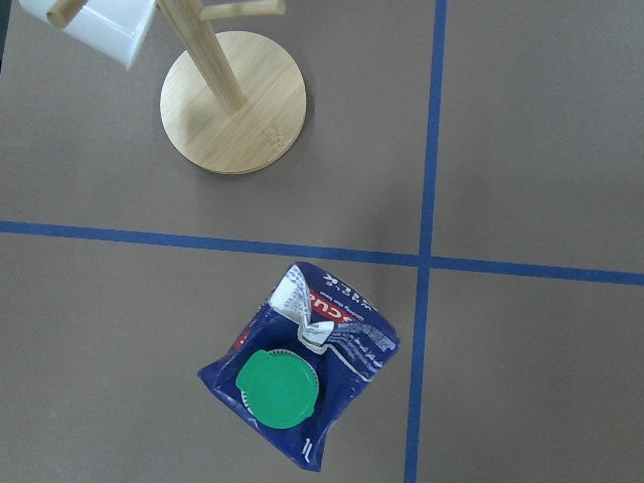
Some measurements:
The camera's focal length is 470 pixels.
| nearer item, the surface at [350, 382] vs the surface at [418, 375] | the surface at [350, 382] |
| the surface at [229, 229] camera distance | 40.2 centimeters |
| real distance the surface at [345, 169] to the surface at [249, 171] | 8.2 centimeters |
| camera range to the surface at [345, 169] | 40.3 centimeters |
| depth at the surface at [249, 171] | 39.7 centimeters |
